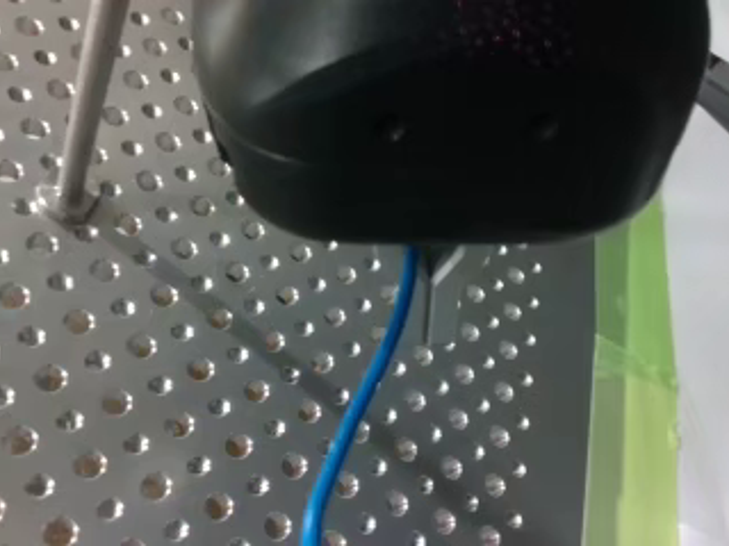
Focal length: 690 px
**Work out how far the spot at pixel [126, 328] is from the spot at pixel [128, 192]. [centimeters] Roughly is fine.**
5 cm

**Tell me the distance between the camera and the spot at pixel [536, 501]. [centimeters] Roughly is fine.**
27 cm

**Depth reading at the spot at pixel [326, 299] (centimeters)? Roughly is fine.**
26 cm

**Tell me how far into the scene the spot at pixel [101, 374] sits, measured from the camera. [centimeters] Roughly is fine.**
22 cm

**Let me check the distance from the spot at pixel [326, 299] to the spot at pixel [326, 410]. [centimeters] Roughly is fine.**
4 cm

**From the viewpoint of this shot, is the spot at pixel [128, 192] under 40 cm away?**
yes

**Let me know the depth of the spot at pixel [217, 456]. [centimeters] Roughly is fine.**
22 cm

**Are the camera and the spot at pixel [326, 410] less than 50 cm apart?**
yes

